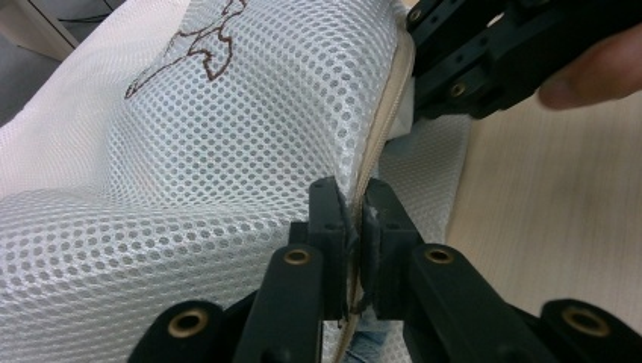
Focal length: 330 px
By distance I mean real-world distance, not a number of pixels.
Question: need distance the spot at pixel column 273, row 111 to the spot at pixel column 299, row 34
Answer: Just about 1.3 in.

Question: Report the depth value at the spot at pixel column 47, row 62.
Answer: Somewhere near 69.4 in.

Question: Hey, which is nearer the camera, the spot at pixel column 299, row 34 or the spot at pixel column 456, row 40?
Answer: Going with the spot at pixel column 299, row 34.

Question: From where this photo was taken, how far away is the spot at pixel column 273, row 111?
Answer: Depth: 5.7 in.

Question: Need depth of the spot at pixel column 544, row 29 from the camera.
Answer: Maybe 4.4 in.

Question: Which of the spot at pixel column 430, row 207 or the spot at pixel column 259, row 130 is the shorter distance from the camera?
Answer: the spot at pixel column 259, row 130

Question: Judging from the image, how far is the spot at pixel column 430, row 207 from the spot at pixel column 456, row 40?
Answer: That's roughly 3.9 in.

